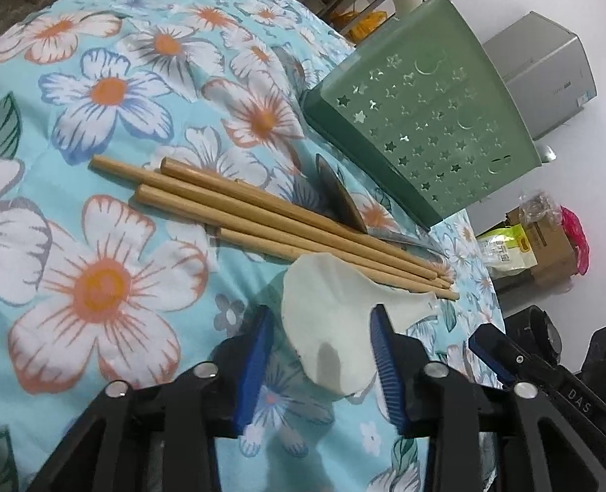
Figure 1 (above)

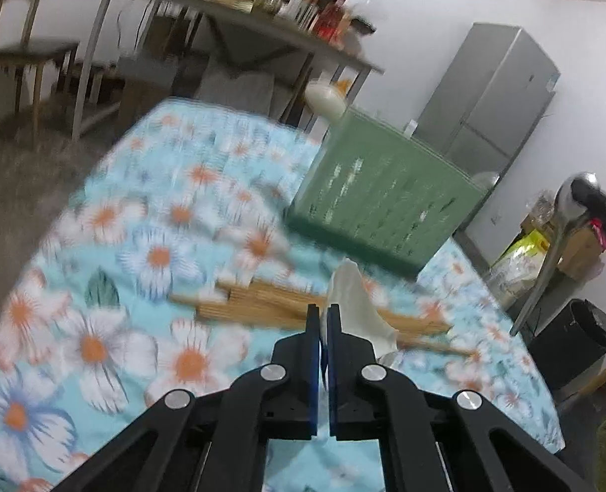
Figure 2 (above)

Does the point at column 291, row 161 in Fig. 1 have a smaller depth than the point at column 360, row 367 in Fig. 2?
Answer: No.
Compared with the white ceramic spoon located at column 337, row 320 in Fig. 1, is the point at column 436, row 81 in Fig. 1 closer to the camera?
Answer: No.
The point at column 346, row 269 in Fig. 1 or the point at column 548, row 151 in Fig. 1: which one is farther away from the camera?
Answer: The point at column 548, row 151 in Fig. 1.
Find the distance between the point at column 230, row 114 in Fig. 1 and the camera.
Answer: ~5.9 inches.
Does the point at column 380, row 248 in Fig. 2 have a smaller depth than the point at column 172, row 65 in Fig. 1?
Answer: No.
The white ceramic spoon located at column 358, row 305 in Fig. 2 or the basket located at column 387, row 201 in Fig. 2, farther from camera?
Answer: The basket.
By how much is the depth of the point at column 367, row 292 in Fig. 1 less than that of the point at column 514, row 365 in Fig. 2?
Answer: 5.5 inches.
